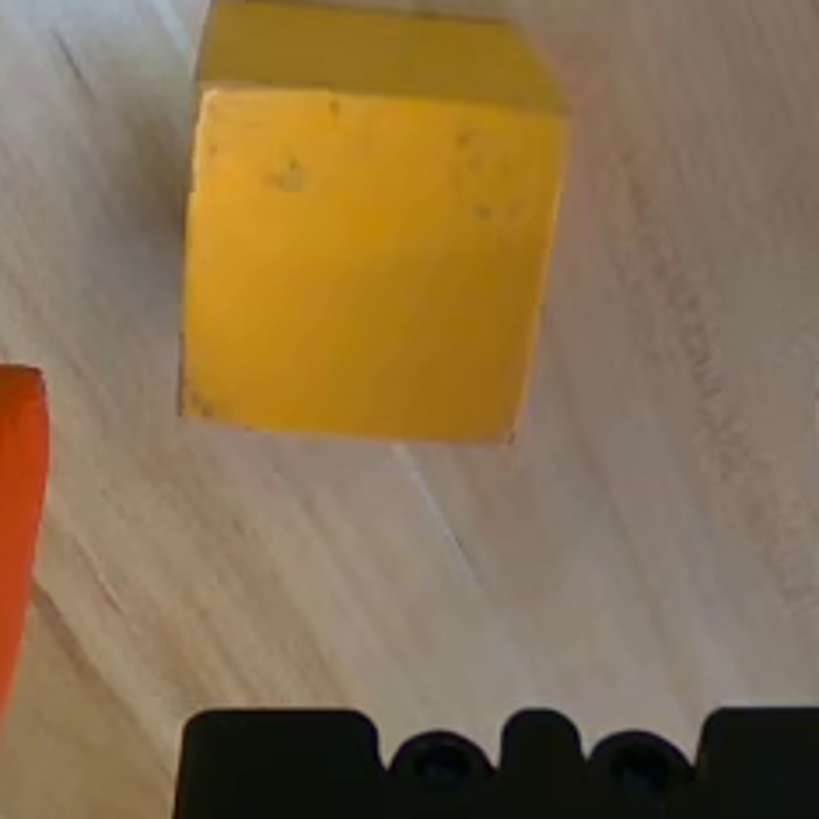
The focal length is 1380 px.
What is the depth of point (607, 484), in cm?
20.6
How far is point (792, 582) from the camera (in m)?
0.215
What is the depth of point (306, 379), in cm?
15.3
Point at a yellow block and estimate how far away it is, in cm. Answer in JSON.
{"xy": [379, 148], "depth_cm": 14.1}
